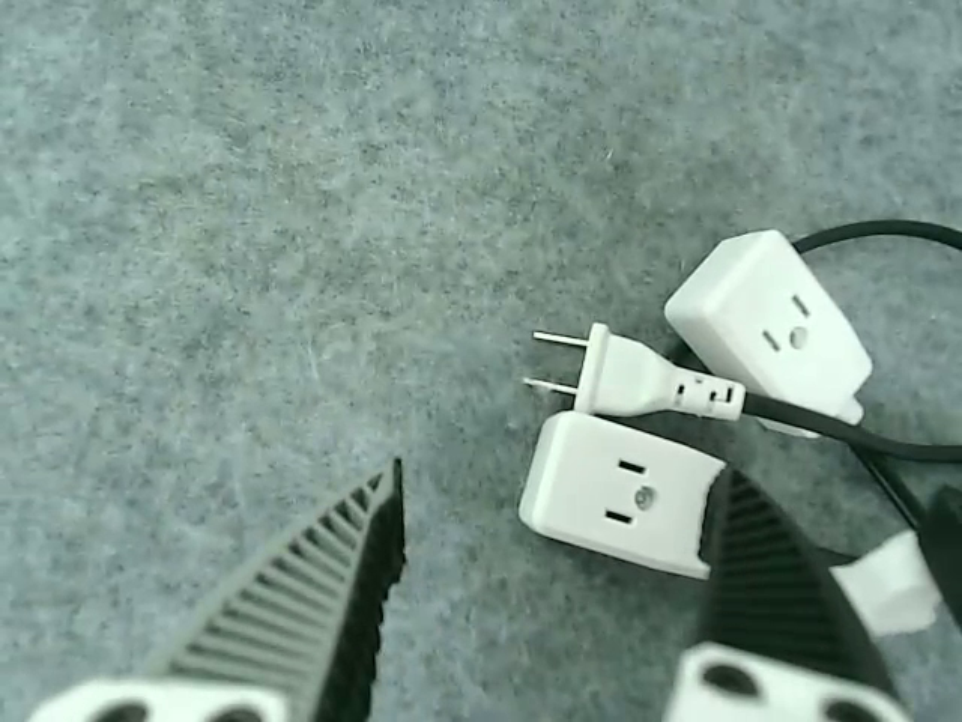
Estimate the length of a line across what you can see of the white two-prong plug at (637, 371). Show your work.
Real size ≈ 1.8 cm
Opposite edges: (629, 415), (643, 345)
Size in the image = √((643 − 629)² + (415 − 345)²) = 71 px
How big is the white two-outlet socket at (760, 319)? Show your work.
Real size ≈ 5.7 cm
Opposite edges: (707, 257), (850, 422)
Size in the image = √((850 − 707)² + (422 − 257)²) = 218 px
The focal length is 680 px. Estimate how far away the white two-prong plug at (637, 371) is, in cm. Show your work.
Distance from the camera = focal length × real size / size in the image = 680 × 1.8 / 71 = 17.2 cm
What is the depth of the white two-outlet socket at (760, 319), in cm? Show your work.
Distance from the camera = focal length × real size / size in the image = 680 × 5.7 / 218 = 17.8 cm
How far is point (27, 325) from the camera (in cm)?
16.8
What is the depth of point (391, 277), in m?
0.18
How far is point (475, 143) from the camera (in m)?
0.19
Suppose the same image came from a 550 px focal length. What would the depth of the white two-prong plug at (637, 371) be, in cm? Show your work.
Distance from the camera = focal length × real size / size in the image = 550 × 1.8 / 71 = 13.9 cm
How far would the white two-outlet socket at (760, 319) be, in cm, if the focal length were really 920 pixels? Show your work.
Distance from the camera = focal length × real size / size in the image = 920 × 5.7 / 218 = 24.1 cm
